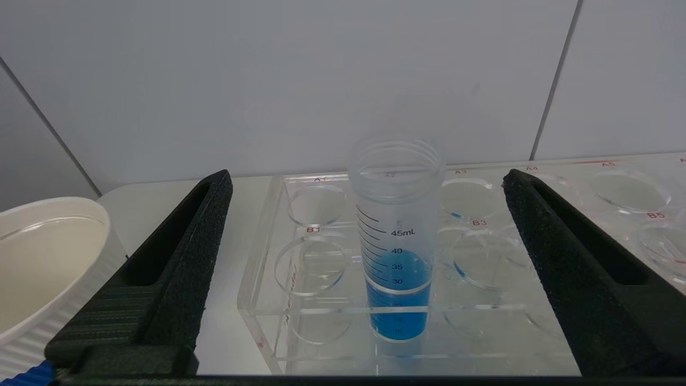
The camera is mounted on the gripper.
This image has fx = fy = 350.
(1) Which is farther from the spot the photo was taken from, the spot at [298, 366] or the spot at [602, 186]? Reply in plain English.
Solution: Ranking the spot at [298, 366] and the spot at [602, 186] by depth, the farther comes out as the spot at [602, 186].
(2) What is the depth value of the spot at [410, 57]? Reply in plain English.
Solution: The distance from the camera to the spot at [410, 57] is 24.8 centimeters.
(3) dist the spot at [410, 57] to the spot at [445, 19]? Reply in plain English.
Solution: Measured point to point, the spot at [410, 57] and the spot at [445, 19] are 3.3 centimeters apart.
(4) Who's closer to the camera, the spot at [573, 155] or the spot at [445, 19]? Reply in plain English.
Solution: The spot at [573, 155] and the spot at [445, 19] differ in depth, and the closer of them is the spot at [445, 19].
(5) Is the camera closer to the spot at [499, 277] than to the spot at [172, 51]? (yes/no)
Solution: yes
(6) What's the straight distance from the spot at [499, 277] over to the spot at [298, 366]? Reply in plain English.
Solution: A straight line from the spot at [499, 277] to the spot at [298, 366] would be 13.1 centimeters long.
